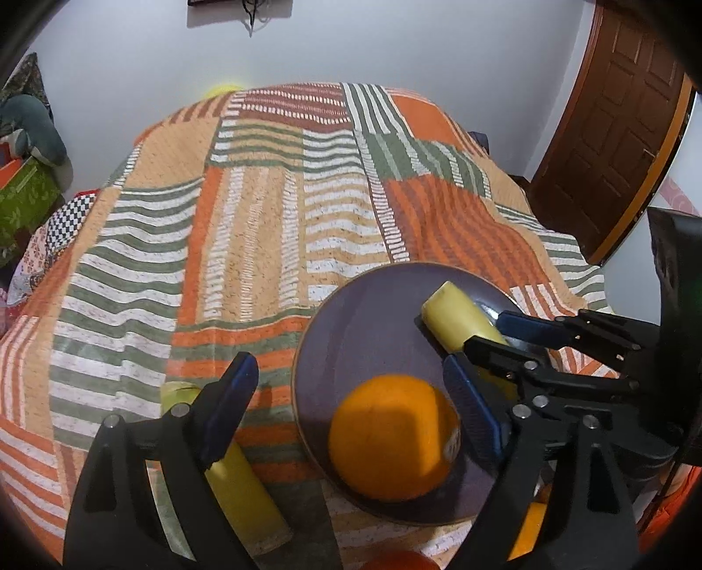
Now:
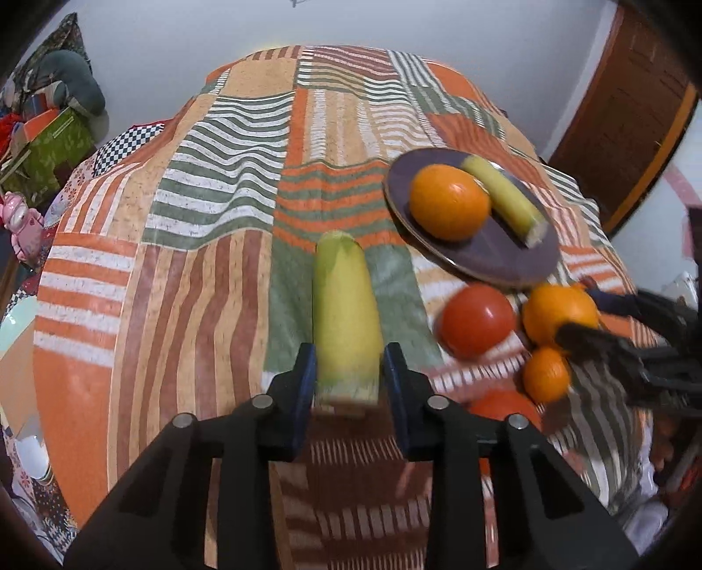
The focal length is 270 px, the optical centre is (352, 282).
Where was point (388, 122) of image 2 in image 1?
[323, 217]
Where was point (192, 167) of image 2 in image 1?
[74, 345]
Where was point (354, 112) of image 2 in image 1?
[278, 202]
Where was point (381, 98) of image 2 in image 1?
[323, 166]
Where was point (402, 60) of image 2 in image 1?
[360, 95]
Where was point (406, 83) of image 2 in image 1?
[361, 133]
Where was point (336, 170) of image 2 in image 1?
[236, 333]
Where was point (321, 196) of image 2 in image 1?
hidden
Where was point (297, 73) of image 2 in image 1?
[215, 142]
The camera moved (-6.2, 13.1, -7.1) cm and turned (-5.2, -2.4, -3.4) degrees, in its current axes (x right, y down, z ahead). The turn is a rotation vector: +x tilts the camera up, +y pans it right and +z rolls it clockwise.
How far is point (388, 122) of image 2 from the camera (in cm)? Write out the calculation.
Match in image 1: (323, 217)
Lens distortion: too large to triangulate
Estimated depth ≈ 32.0 cm
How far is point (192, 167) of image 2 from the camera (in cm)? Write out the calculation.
Match in image 1: (74, 345)
Lens distortion: too large to triangulate
Estimated depth ≈ 20.0 cm
